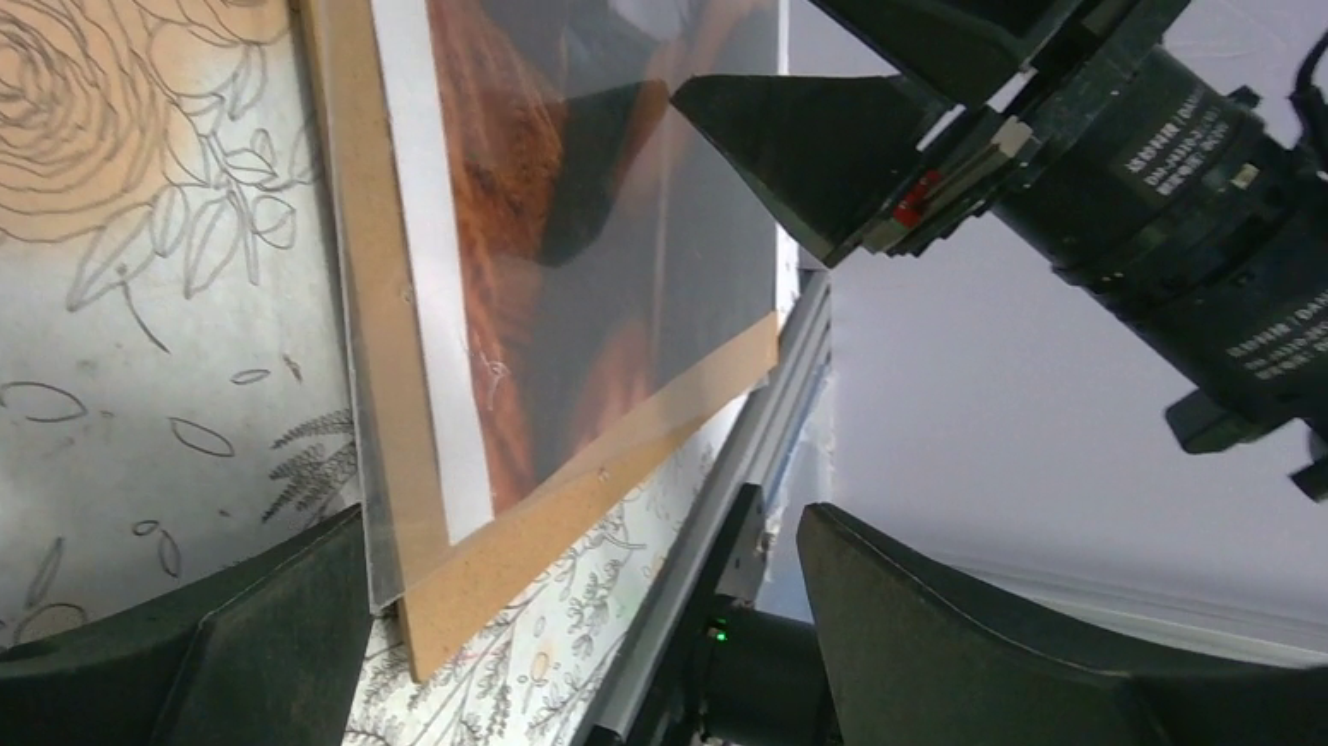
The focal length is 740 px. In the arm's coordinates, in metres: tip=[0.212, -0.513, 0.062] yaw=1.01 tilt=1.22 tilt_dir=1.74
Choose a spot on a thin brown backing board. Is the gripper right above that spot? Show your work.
Thin brown backing board: at (468, 577)
Where the gripper would land: (434, 484)
Offset right in the picture: about 0.011 m
Offset up in the picture: about -0.026 m
Picture right, in the arm's axes = (cos(yaw), sin(yaw)) = (cos(1.01), sin(1.01)) = (0.532, 0.847)
Picture up, in the arm's axes = (-sin(yaw), cos(yaw)) = (-0.847, 0.532)
Move = offset right * picture right + offset up * picture up = 0.011 * (0.532, 0.847) + (-0.026) * (-0.847, 0.532) = (0.028, -0.005) m
Goal = tip + move = (0.212, -0.513) + (0.028, -0.005) = (0.240, -0.518) m
Distance to move = sqrt(0.028^2 + (-0.005)^2) = 0.028 m
Lined up (within 0.02 m)? 0.028 >= 0.02, so no
